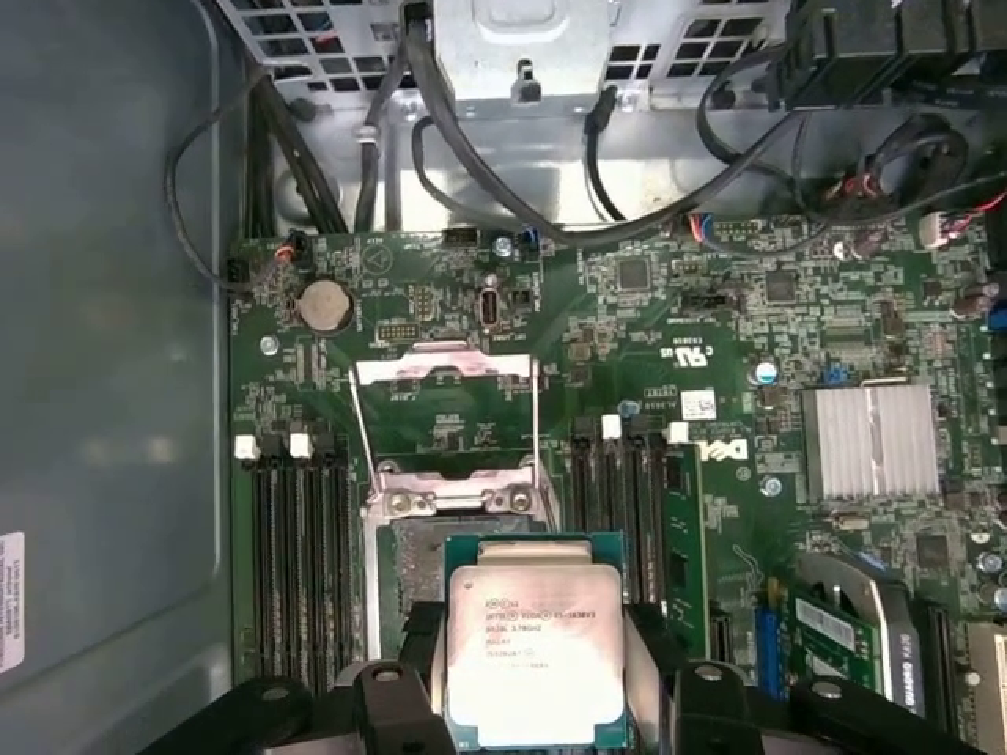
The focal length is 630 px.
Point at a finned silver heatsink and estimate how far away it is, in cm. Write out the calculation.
Pixel: (872, 439)
Edge pixels: (807, 446), (934, 438)
Apparent span = sqrt((934 - 807)^2 + (446 - 438)^2) = 127 px
Physical span ≈ 4.7 cm
Distance = focal length * physical span / apparent span = 630 * 4.7 / 127 = 23.3 cm
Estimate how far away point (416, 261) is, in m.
0.25
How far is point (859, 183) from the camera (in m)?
0.24
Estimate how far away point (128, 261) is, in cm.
18.5
